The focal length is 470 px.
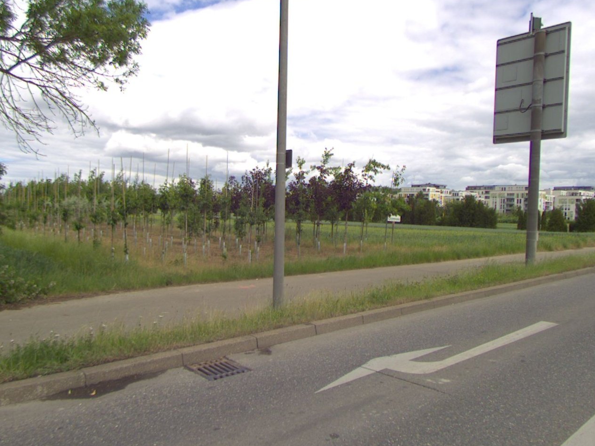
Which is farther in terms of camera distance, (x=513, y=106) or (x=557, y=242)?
(x=557, y=242)

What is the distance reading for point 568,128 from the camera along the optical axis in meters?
15.4

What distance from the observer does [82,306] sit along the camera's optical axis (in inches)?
358

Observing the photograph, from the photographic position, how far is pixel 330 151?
101 ft

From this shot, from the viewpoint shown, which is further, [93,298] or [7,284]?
[93,298]

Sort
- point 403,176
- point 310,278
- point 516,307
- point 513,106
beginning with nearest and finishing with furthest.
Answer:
point 516,307, point 310,278, point 513,106, point 403,176

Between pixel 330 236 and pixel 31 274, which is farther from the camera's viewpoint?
pixel 330 236

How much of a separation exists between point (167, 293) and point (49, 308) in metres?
2.95

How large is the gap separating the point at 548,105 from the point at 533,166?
1938 mm

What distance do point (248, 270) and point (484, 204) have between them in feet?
223

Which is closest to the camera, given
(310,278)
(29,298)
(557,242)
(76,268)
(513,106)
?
(29,298)

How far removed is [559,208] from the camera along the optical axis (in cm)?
6846

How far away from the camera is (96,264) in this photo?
14799mm

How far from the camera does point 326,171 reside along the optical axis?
89.8 ft

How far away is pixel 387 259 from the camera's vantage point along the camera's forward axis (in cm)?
2076

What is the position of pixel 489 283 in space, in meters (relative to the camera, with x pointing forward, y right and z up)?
(10.31, 4.03, -1.24)

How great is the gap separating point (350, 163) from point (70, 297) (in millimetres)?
18075

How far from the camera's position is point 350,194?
83.9 feet

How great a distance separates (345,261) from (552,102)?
28.4 ft

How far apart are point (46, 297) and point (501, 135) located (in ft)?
49.4

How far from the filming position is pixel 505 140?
55.3ft

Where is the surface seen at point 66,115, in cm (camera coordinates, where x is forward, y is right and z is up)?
(1052, -539, 242)

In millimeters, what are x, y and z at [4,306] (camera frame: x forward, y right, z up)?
(8723, -5744, -1571)
